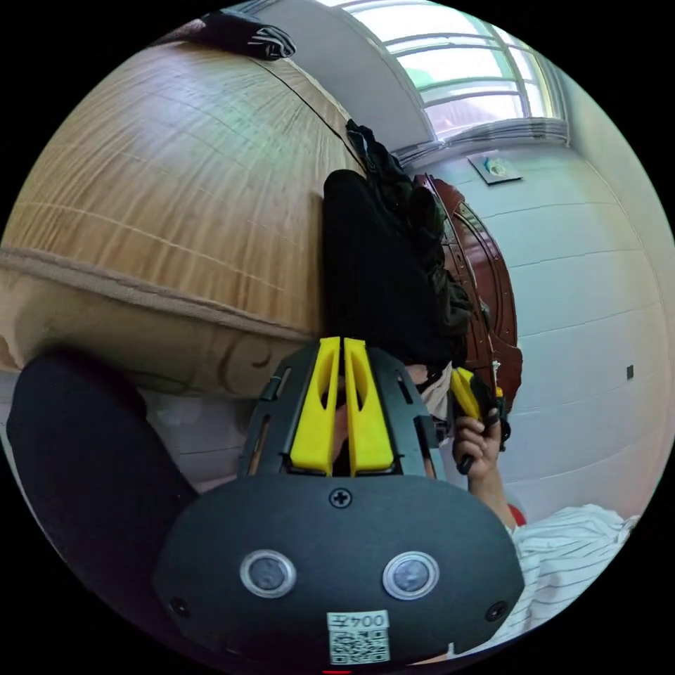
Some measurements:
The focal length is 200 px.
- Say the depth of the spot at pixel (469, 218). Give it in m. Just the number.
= 1.76
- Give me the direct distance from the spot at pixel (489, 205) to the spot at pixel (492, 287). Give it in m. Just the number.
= 1.21
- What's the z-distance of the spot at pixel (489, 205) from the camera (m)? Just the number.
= 1.65
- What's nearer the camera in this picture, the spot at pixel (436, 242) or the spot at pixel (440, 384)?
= spot at pixel (436, 242)
